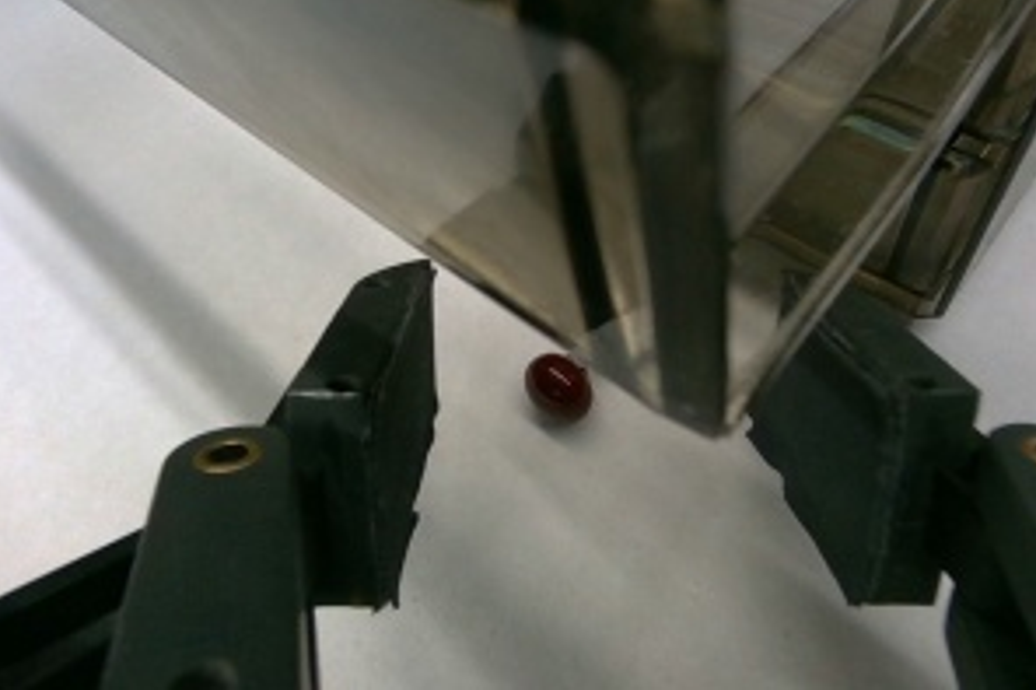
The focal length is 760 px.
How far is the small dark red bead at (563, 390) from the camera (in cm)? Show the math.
Real size ≈ 1.0 cm
Endpoints: (526, 390), (593, 390)
Apparent size = 593 - 526 = 67 px
Distance from the camera = focal length × real size / apparent size = 760 × 1.0 / 67 = 11.3 cm
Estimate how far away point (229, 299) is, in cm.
14.7
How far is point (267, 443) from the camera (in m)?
0.06
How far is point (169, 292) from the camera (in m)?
0.15
